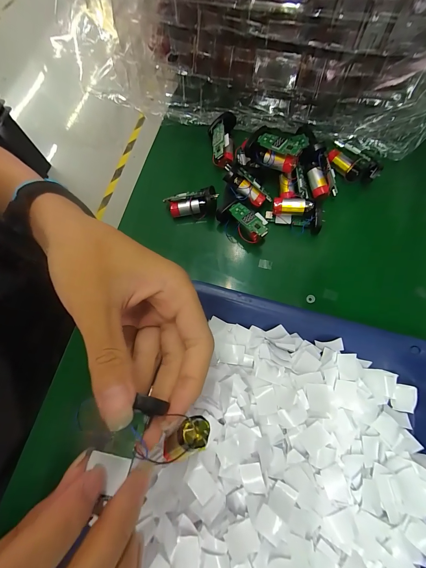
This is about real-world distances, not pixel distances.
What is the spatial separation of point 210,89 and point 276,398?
31.9cm

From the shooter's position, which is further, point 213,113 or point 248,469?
point 213,113

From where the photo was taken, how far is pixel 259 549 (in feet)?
0.542

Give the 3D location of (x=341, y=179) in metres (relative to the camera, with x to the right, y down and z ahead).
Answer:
(0.135, -0.109, 0.275)

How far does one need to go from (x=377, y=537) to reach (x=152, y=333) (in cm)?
19.8

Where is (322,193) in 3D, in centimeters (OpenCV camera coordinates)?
(10.7, -8.8, 25.7)

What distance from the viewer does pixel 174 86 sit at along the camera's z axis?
29.7cm

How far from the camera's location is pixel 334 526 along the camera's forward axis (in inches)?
6.81

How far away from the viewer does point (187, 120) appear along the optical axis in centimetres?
30.1

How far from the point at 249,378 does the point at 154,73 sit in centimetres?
33.0

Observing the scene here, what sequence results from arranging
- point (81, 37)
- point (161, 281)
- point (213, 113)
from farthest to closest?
point (81, 37) > point (213, 113) > point (161, 281)

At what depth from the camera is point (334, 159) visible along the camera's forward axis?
27.0 cm

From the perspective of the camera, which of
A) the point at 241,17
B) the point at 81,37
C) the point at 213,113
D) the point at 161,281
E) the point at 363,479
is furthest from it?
the point at 81,37

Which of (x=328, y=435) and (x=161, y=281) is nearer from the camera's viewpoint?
(x=161, y=281)

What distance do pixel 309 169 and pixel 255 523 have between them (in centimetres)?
29.2

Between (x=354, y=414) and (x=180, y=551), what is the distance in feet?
0.485

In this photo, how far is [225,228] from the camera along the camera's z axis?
10.48 inches

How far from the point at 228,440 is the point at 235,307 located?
98mm

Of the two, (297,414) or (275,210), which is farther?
(275,210)

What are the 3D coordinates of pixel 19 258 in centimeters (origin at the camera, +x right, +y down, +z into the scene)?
(-13.4, -1.7, 18.2)

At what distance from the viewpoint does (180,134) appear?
31.9cm

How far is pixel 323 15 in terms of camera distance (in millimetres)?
189

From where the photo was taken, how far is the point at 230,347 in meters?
0.212
